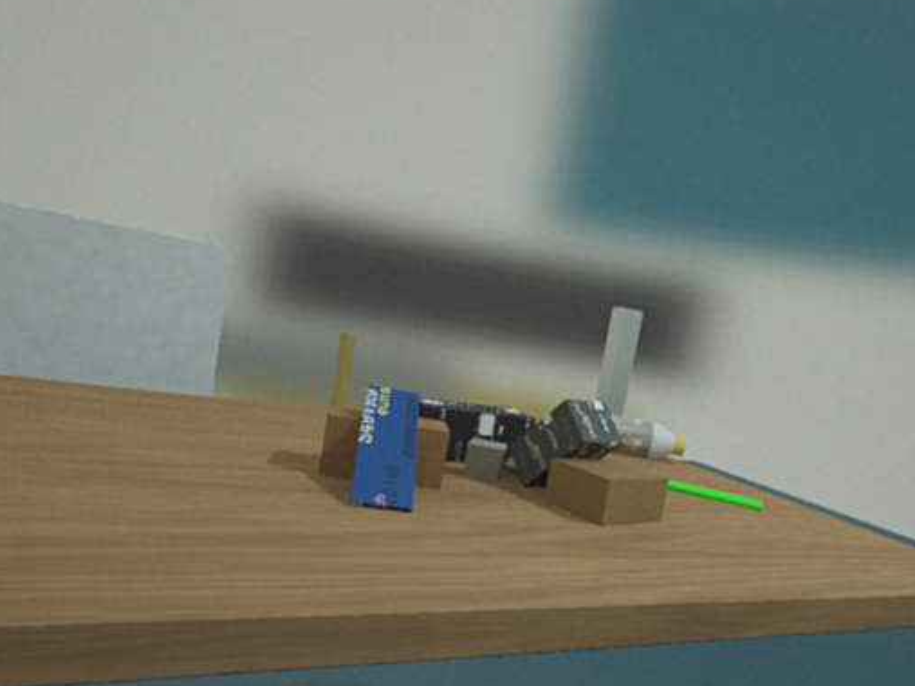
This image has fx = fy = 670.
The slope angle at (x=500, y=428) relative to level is 90 deg.
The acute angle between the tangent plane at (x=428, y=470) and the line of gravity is 0 deg.
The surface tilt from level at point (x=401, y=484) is 33 deg.
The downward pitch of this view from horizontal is 1 deg.
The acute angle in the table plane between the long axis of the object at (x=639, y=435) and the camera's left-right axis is 8 deg.
